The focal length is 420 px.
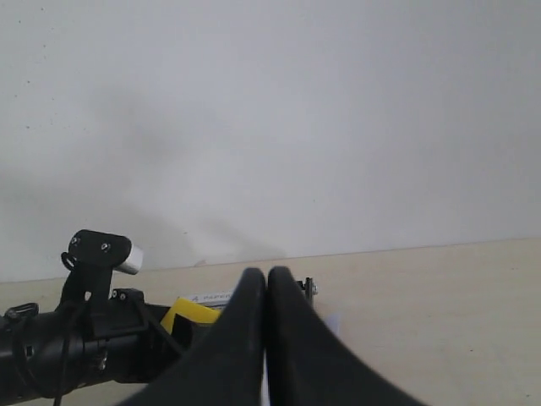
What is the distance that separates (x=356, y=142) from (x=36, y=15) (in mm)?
485

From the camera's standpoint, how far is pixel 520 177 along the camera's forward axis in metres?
0.618

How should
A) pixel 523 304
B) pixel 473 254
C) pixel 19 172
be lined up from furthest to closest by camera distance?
pixel 19 172, pixel 473 254, pixel 523 304

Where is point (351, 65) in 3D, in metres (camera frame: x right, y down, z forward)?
(0.116, -0.156, 0.574)

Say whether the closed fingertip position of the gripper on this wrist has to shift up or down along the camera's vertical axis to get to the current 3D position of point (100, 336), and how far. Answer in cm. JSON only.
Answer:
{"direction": "down", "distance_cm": 8.1}

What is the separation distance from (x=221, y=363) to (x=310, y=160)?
0.573 metres

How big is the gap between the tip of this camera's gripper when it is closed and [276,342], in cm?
3.5

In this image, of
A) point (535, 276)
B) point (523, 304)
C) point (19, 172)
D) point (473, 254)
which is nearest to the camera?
point (523, 304)

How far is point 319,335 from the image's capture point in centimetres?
8.2

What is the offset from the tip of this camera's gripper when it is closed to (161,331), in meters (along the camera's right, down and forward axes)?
(-0.083, 0.087, 0.215)

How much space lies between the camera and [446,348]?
48.7cm

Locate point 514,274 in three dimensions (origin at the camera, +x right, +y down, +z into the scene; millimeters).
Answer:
(346, 132, 588)

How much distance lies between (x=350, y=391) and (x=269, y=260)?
26.02 inches

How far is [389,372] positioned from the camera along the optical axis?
1.539 ft

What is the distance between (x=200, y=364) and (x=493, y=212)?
0.677 meters

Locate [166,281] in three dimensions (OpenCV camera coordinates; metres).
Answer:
(-0.168, 0.171, 0.708)

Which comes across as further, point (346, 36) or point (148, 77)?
point (148, 77)

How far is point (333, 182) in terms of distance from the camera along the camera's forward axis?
0.648 meters

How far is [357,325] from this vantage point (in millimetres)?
542

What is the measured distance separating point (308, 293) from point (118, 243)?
29.5cm

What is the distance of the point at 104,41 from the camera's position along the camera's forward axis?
0.592m

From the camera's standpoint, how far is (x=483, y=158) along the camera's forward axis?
2.007 feet

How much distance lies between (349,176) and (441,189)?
0.140m

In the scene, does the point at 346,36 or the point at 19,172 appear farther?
the point at 19,172

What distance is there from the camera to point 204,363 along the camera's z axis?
0.234ft

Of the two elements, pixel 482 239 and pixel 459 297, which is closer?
pixel 459 297

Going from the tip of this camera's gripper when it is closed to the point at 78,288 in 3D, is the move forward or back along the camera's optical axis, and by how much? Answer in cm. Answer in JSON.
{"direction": "forward", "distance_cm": 21.1}
